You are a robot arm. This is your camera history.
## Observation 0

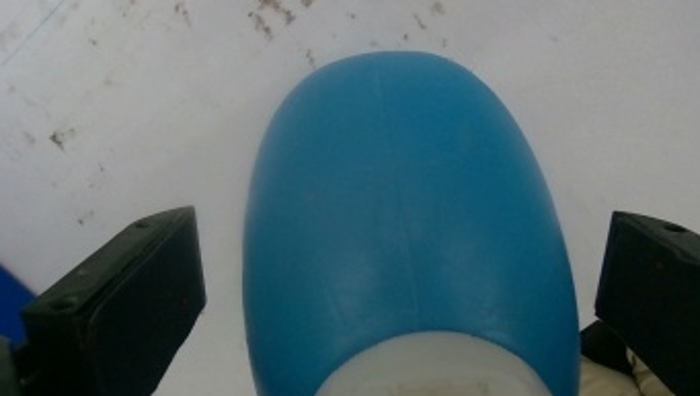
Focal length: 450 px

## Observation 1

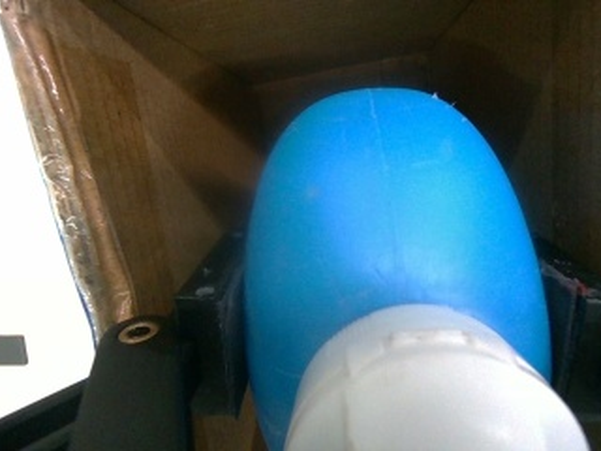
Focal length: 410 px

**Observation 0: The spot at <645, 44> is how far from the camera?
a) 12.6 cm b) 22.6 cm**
b) 22.6 cm

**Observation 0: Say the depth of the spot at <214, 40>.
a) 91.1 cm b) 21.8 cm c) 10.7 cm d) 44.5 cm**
b) 21.8 cm

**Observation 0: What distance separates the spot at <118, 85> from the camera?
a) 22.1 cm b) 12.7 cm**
a) 22.1 cm

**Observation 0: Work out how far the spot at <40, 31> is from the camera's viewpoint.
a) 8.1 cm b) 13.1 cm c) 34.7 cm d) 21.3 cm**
d) 21.3 cm

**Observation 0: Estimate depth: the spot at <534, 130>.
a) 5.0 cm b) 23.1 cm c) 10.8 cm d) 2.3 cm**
b) 23.1 cm

